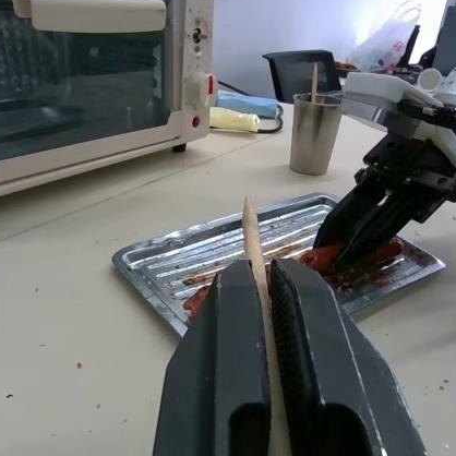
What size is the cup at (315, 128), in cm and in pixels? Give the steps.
Real size ≈ 10.1 cm
Opposite edges: (313, 175), (318, 94)
Size in the image = √((318 - 313)² + (175 - 94)²) = 81 px
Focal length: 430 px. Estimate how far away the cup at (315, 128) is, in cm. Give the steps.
Distance from the camera = focal length · real size / size in the image = 430 · 10.1 / 81 = 53.6 cm
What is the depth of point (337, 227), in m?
0.325
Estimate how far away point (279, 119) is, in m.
0.748
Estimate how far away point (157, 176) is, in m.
0.482
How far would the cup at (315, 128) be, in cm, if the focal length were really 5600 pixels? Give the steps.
Distance from the camera = focal length · real size / size in the image = 5600 · 10.1 / 81 = 698.3 cm
